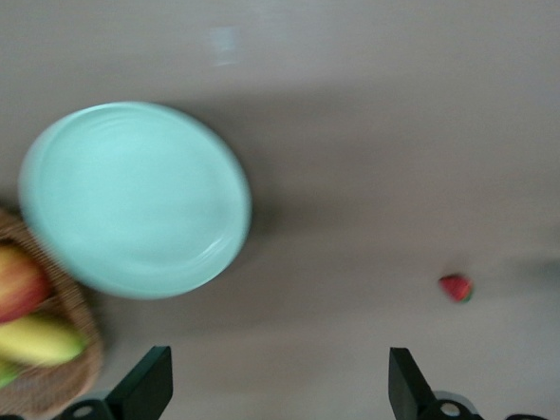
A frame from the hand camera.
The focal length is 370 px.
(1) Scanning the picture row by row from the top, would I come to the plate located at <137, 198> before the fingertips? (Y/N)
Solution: Y
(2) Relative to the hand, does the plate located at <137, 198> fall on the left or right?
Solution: left
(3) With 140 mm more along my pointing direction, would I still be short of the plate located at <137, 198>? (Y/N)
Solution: Y
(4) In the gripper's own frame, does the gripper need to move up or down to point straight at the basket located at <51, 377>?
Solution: down
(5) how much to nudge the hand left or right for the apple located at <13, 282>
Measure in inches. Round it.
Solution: 10 in to the left
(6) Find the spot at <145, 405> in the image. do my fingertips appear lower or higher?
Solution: higher
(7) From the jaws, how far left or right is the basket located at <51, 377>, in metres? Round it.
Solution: 0.29 m to the left
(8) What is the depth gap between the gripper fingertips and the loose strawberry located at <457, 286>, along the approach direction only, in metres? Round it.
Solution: 0.27 m
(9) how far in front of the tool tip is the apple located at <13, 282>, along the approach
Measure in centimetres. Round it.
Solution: 17 cm
